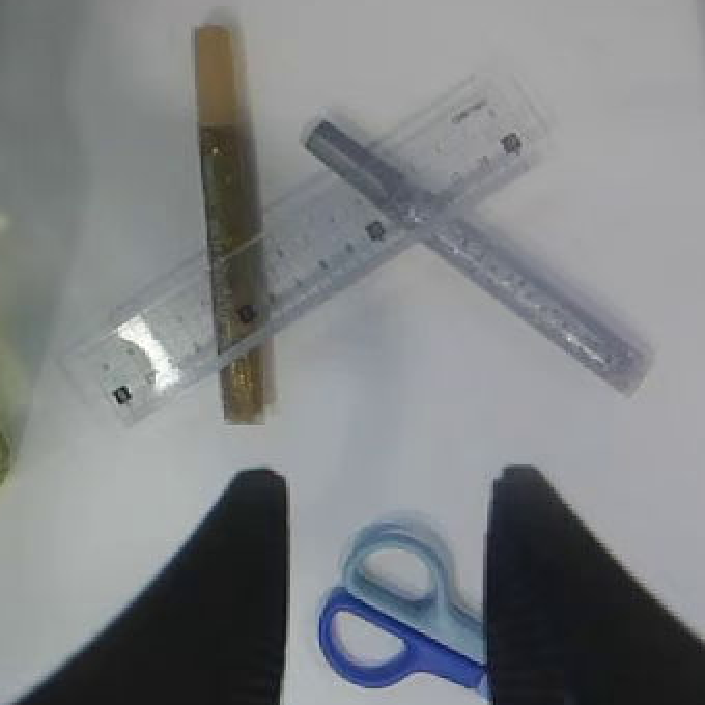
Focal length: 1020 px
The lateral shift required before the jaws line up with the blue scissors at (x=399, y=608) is 0.3 inches to the right.
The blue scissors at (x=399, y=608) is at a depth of 13.1 inches.
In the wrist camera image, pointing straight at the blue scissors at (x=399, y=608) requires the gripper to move down.
